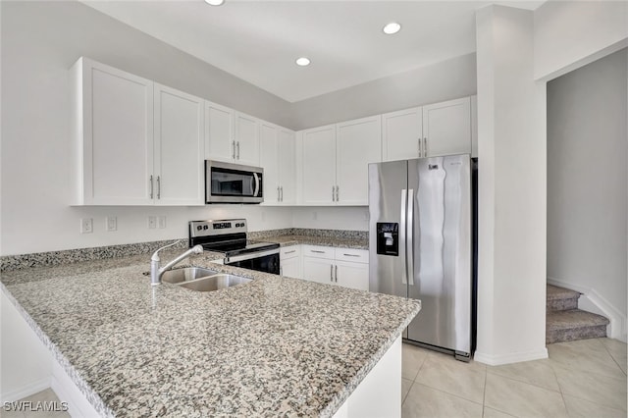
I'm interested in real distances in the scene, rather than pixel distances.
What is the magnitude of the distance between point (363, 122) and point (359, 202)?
3.10ft

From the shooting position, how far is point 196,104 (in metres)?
2.59

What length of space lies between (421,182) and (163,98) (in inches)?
90.5

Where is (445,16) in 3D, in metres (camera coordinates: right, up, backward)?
(1.11, 1.63, -2.36)

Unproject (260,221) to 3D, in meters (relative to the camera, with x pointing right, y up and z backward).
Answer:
(-0.71, -0.16, -3.70)

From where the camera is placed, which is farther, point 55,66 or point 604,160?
point 604,160

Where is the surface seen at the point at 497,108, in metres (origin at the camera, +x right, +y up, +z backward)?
(1.45, 0.79, -2.21)

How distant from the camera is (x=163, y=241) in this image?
104 inches

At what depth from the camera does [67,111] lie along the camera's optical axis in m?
2.08

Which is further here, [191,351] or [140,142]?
[140,142]

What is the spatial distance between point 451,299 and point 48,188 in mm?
3185

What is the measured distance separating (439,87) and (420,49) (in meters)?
0.50

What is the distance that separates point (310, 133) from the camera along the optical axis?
3.69 meters

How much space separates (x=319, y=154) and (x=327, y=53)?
1.15 meters

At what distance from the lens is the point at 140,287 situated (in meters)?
1.43

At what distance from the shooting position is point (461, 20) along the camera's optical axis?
2414 mm

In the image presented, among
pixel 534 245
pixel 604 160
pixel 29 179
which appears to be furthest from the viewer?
pixel 604 160

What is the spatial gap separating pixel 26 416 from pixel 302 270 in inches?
95.7

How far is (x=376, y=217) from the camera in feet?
8.78

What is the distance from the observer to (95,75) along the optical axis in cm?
195

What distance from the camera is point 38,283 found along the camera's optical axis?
4.98 ft

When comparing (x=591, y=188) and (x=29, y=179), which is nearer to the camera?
(x=29, y=179)

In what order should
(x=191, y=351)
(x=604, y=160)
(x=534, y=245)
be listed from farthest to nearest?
(x=604, y=160) → (x=534, y=245) → (x=191, y=351)
